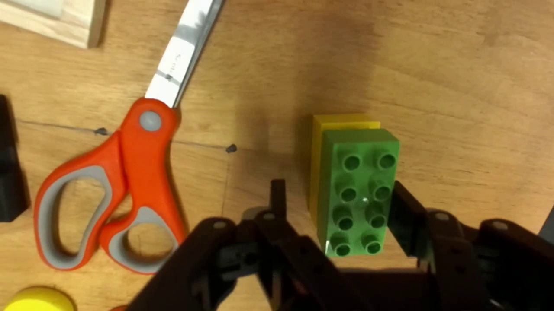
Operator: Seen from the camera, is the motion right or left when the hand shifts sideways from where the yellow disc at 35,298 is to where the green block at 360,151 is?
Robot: right
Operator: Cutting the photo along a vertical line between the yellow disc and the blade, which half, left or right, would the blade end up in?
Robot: right
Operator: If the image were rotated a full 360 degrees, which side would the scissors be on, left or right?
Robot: left
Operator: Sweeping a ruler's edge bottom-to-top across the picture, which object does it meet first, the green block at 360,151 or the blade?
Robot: the green block
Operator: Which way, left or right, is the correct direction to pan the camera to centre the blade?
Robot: left
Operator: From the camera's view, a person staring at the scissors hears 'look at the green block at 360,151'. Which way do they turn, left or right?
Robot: right
